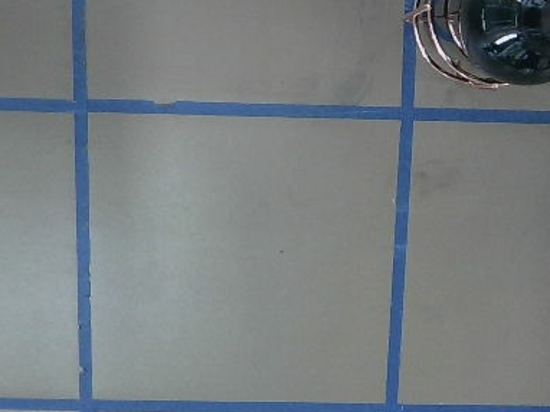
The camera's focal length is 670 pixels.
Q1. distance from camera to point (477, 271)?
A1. 51.9 cm from the camera.

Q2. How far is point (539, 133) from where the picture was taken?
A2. It's about 49.6 cm away.

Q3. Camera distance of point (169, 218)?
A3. Its depth is about 52.5 cm.

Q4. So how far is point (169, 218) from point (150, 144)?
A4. Estimated: 5.8 cm.

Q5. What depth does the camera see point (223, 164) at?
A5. About 51.5 cm.

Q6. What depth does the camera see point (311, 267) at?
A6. That's 52.6 cm.

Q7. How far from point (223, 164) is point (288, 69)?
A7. I'd say 8.7 cm.

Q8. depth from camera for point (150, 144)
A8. About 51.6 cm.

